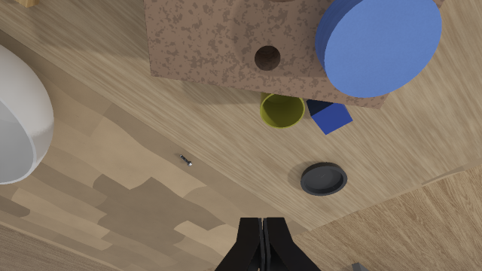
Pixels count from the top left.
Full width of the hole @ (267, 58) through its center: 1.5 cm
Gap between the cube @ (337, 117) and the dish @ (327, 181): 5.7 cm
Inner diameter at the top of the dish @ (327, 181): 4.3 cm
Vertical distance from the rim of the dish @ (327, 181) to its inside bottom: 0.6 cm
